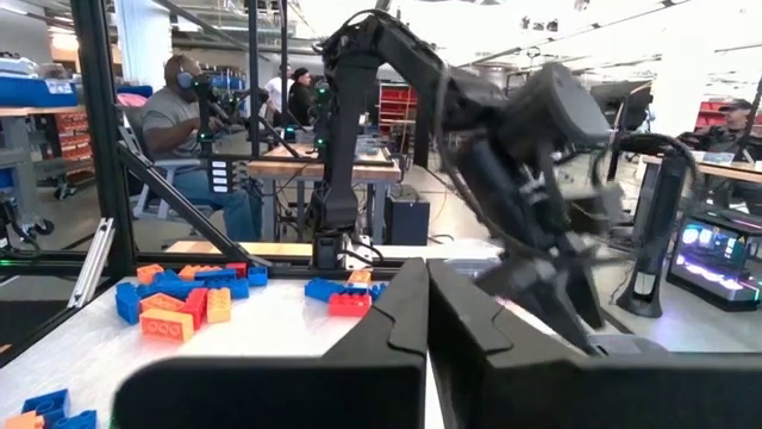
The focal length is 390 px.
Were the red block located at (194, 308) exchanged with an item placed at the very middle of the picture, in which direction, left or right, would the item be carried?
(A) right (B) left
B
If a point cloud filter discards everything beyond a cutoff distance, which of the red block located at (194, 308) or the blue brick located at (49, 404) could survive while the other is cut?
(A) the blue brick (B) the red block
A
Which direction, right or left, would you tug the red block located at (194, 308) to get it farther from the middle of the image?
(A) right (B) left
B
Suppose the wrist-camera picture is spun 180 degrees. Of the blue brick located at (49, 404) or the red block located at (194, 308), which ends up closer to the image's bottom?
(A) the blue brick (B) the red block
B
After applying np.flipud to the image, which would appear higher, the orange block located at (164, 325) or the blue brick located at (49, 404)?
(A) the blue brick (B) the orange block
A
If the photo were mistakenly rotated 180 degrees and then flipped left-to-right, which side of centre would the orange block located at (164, 325) be on, right or left?
(A) right (B) left
B
